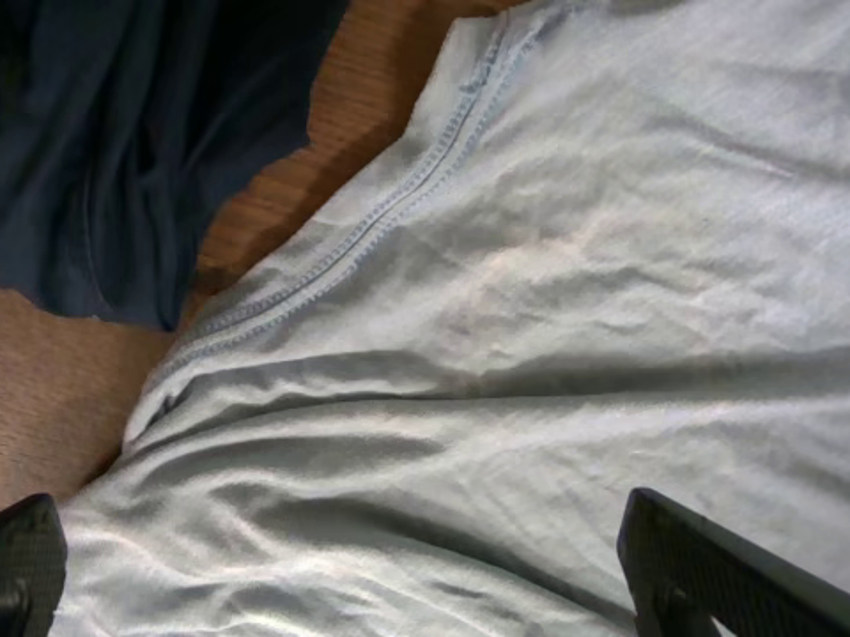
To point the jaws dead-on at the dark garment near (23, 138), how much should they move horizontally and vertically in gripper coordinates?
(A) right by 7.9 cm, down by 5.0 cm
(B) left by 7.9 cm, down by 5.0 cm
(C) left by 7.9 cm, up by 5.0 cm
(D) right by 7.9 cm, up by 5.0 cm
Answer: C
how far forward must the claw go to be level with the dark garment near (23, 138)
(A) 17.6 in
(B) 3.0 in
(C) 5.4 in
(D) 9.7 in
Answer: B
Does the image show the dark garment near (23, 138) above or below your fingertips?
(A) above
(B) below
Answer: A
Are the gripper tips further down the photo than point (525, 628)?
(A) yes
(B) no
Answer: B
